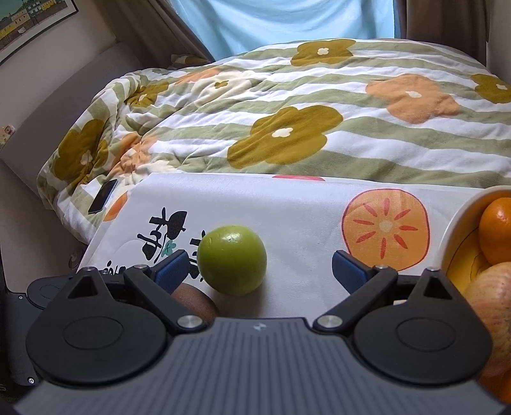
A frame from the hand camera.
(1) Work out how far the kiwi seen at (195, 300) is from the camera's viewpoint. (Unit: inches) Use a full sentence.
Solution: From the lens, the kiwi seen at (195, 300) is about 6.4 inches away.
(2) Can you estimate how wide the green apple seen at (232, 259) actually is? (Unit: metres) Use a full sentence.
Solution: The true width of the green apple seen at (232, 259) is 0.054 metres.
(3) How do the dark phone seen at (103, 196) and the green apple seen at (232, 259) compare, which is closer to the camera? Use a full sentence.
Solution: Looking at the dark phone seen at (103, 196) and the green apple seen at (232, 259), what sits nearer the lens is the green apple.
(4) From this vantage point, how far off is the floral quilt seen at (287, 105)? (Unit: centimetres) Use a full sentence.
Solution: The floral quilt seen at (287, 105) has a depth from the camera of 67.4 centimetres.
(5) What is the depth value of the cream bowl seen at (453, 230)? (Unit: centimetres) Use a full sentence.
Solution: From the lens, the cream bowl seen at (453, 230) is about 12.8 centimetres away.
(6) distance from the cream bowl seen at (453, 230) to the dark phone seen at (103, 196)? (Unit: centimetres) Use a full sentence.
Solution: As the crow flies, the cream bowl seen at (453, 230) to the dark phone seen at (103, 196) is 89.4 centimetres.
